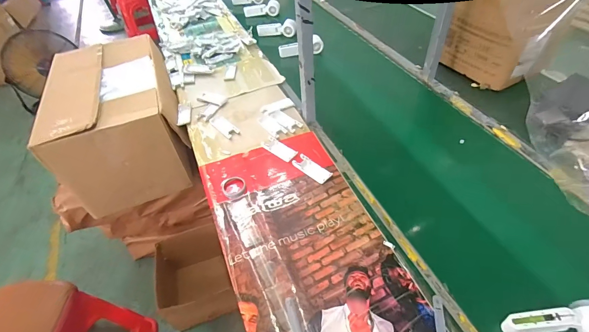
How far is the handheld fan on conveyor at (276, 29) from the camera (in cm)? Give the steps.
Edges: (257, 34), (296, 26)
Real size ≈ 16.6 cm
Size in pixels = √((296 - 257)² + (34 - 26)²) = 40 px
Focal length ≈ 320 px
Depth = focal length × real size / size in pixels = 320 × 16.6 / 40 = 132.8 cm
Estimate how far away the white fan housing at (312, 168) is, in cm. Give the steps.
Edges: (293, 160), (326, 181)
Real size ≈ 9.8 cm
Size in pixels = √((326 - 293)² + (181 - 160)²) = 39 px
Depth = focal length × real size / size in pixels = 320 × 9.8 / 39 = 80.4 cm
